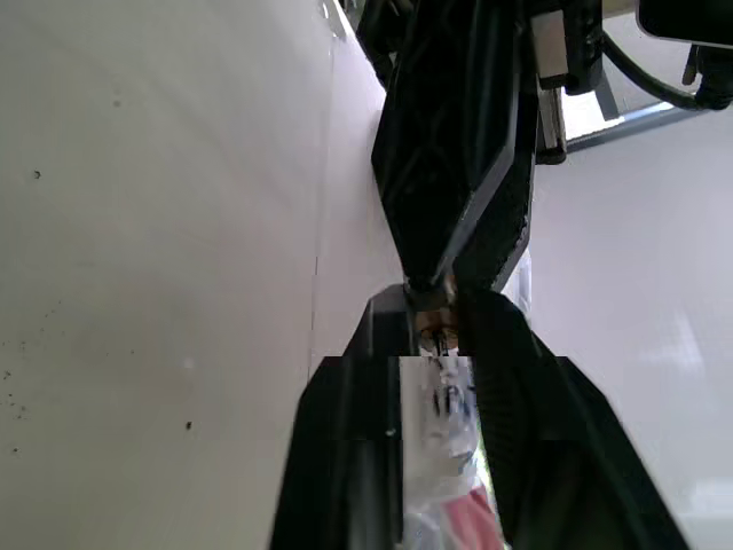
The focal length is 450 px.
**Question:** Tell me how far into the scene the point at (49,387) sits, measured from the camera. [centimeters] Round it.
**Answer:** 15

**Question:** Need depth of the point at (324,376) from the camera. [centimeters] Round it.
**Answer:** 7

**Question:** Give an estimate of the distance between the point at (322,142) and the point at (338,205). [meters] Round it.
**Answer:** 0.06

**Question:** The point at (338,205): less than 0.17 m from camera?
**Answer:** No.

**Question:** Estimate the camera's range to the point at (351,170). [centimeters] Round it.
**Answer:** 47

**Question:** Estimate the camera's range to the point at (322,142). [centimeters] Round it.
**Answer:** 42

